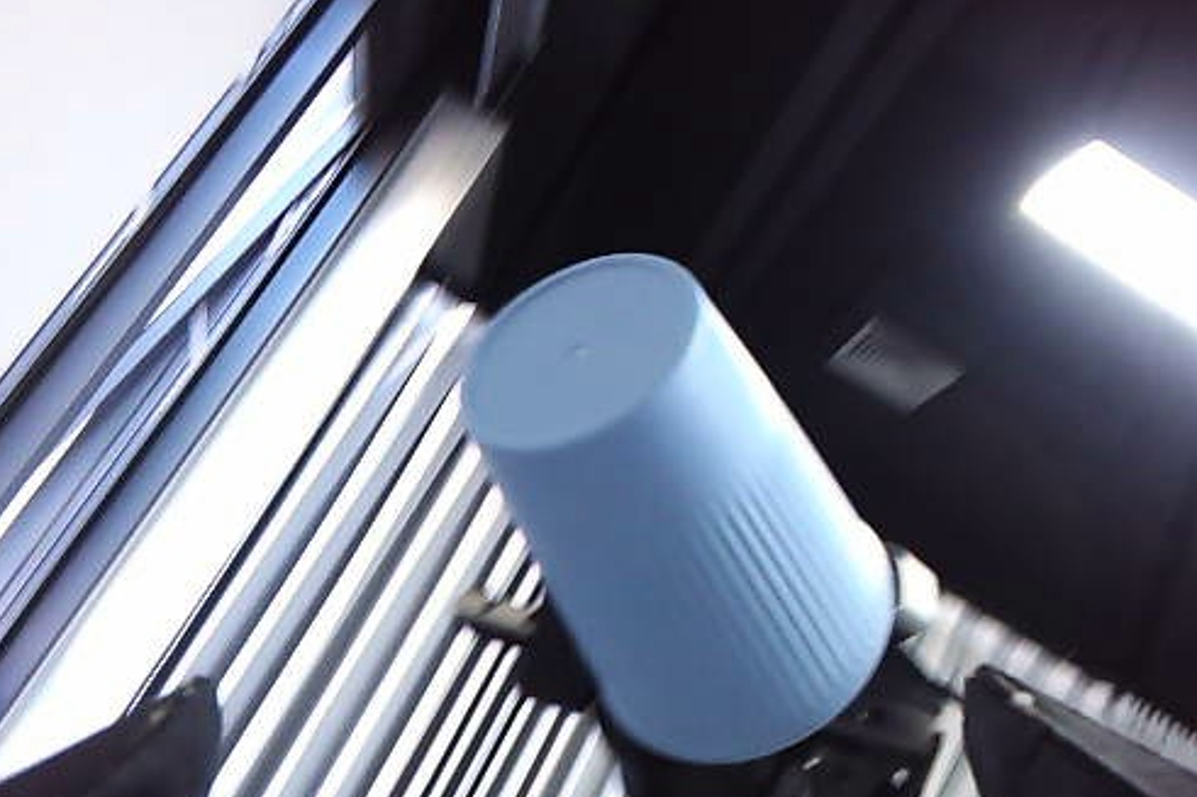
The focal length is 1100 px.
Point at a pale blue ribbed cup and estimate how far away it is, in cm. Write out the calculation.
Location: (717, 578)
Opposite edges: (518, 300), (816, 728)
Span in the image = √((816 − 518)² + (728 − 300)²) = 522 px
Actual span ≈ 13.3 cm
Distance = focal length × actual span / span in the image = 1100 × 13.3 / 522 = 28.0 cm
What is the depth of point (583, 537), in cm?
26.0
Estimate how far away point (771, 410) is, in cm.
26.8
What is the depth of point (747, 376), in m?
0.26
